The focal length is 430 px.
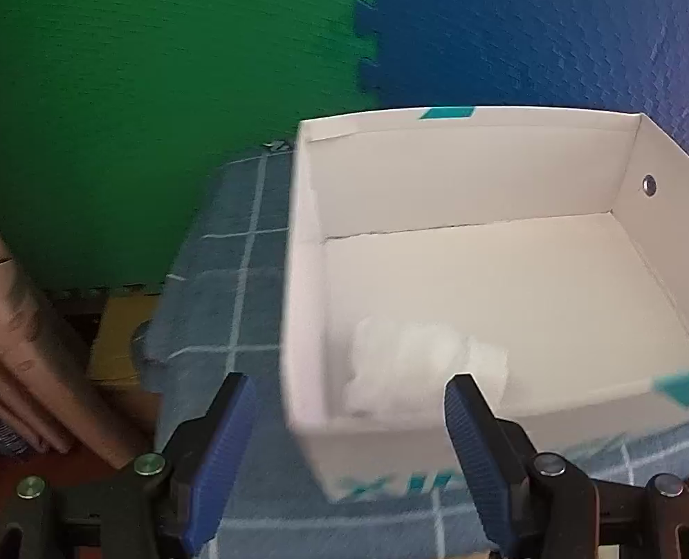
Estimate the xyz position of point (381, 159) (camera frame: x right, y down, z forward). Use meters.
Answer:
(0.029, -0.093, 0.322)

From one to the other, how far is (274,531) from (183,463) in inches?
6.77

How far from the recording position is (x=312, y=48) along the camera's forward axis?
0.420 m

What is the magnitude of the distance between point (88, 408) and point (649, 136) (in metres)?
0.727

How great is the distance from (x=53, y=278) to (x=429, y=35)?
0.761m

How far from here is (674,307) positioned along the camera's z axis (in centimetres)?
27.9

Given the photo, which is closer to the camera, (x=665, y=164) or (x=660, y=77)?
(x=665, y=164)

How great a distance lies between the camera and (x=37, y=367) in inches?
15.98

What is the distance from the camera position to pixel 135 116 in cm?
46.8

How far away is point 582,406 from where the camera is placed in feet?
0.515

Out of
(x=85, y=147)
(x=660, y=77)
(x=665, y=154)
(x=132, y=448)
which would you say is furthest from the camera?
(x=132, y=448)

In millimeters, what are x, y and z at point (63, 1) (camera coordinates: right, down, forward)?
(-331, -322, 335)

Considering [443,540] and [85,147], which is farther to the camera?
[85,147]

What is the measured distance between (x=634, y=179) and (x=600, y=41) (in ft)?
0.675

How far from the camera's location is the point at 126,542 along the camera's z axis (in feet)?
0.181

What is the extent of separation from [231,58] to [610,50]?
45.8cm

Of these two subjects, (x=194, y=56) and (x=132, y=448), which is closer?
(x=194, y=56)

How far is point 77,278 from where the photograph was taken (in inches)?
26.79

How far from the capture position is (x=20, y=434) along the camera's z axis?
0.639m

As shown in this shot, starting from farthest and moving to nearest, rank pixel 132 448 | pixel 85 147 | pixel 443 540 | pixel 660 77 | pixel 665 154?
pixel 132 448 → pixel 85 147 → pixel 660 77 → pixel 665 154 → pixel 443 540

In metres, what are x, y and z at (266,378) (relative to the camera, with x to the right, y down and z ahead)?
(-0.054, 0.069, 0.287)

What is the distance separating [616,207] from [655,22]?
0.868 feet

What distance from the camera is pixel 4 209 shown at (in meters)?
0.558
